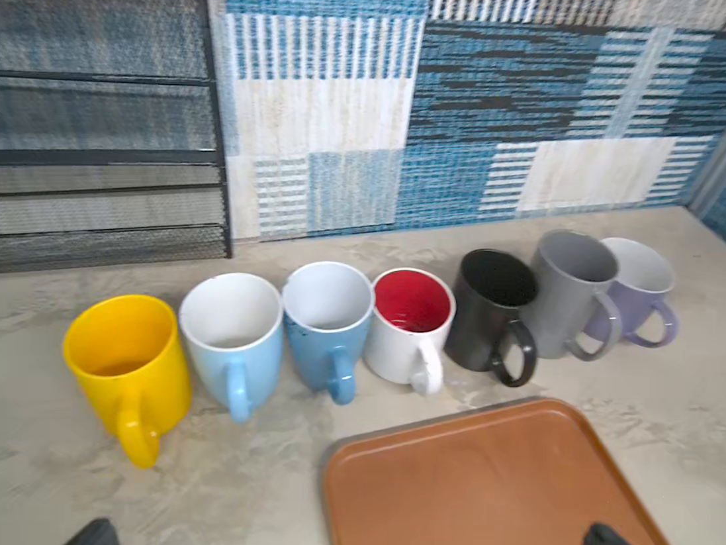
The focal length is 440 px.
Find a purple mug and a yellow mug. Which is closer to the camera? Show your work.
Purple mug: pixel (655, 281), depth ≈ 51.3 cm
Yellow mug: pixel (121, 347), depth ≈ 39.2 cm
Comparison: 39.2 < 51.3
Closer: yellow mug
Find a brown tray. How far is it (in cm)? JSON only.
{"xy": [465, 502], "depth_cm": 38.5}
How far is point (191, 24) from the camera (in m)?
0.440
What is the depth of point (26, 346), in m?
0.450
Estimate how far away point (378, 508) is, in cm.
37.2
